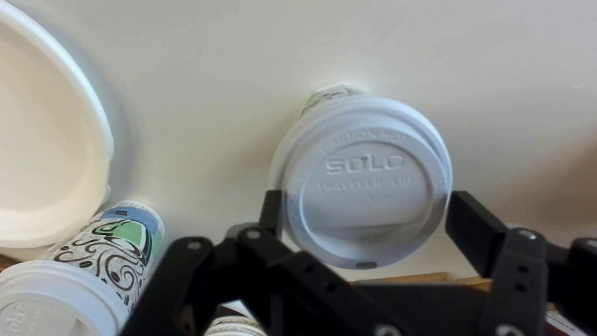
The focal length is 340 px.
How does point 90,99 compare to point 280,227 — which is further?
point 90,99

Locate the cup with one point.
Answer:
[332, 94]

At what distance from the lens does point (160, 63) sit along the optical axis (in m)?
0.271

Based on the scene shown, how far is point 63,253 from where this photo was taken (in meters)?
0.233

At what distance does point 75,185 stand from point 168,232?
9.2 cm

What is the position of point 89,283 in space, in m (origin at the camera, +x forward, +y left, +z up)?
(0.220, 0.136, -0.074)

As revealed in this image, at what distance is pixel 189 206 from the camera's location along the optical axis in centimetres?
32.7

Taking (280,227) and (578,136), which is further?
(578,136)

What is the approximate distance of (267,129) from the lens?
0.963ft

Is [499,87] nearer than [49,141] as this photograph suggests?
Yes

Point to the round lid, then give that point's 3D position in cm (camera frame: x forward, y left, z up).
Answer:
[366, 186], at (16.1, -3.1, -0.8)

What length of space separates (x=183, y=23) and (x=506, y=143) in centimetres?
28.5

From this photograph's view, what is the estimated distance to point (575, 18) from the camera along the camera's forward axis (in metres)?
0.253

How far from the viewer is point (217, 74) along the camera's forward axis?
27.4 centimetres

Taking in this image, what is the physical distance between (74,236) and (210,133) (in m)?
0.128

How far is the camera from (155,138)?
0.298m

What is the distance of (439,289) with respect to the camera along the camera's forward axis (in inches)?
3.71

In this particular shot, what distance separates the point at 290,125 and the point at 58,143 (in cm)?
20.4

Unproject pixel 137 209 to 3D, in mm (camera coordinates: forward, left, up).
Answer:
(311, 149, -37)
